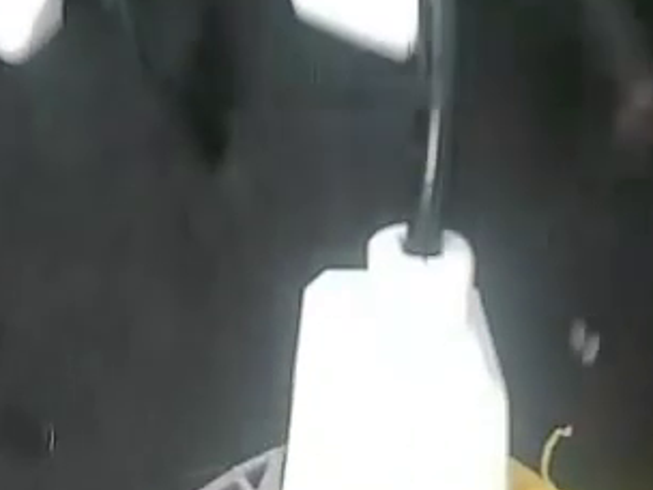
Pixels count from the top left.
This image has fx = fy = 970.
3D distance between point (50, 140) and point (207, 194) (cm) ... 3
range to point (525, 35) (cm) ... 18
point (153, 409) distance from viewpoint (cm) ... 21
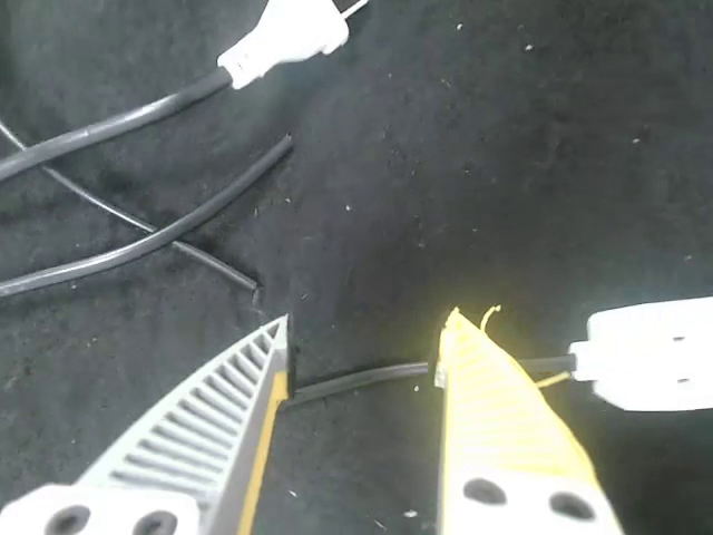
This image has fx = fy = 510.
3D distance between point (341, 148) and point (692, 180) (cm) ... 11
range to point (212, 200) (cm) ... 16
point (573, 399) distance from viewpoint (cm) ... 16
